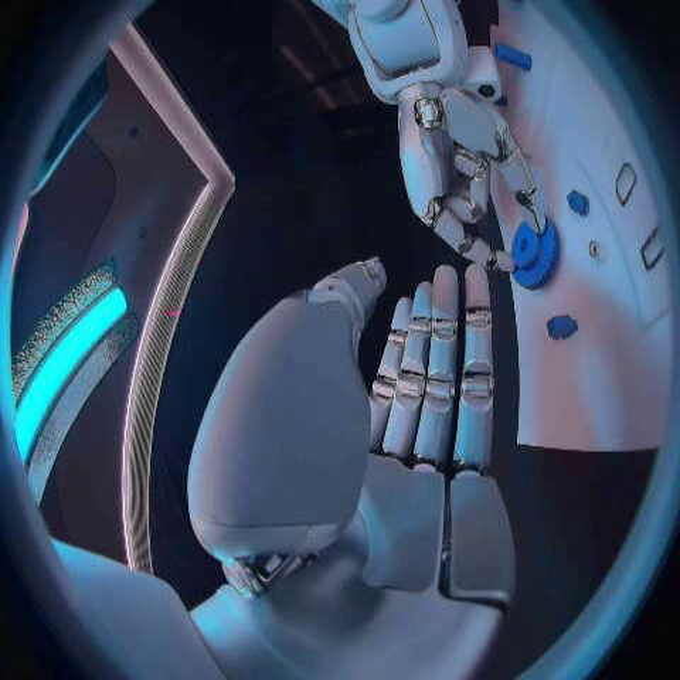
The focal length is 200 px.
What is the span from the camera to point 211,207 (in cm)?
131.3

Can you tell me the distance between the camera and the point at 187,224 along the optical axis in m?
1.15

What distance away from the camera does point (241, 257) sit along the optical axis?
1.07 meters

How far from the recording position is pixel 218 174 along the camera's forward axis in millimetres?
1359

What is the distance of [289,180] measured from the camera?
1.12 meters

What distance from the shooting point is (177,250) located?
3.587ft

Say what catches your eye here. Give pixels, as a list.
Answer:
- gear (533, 254)
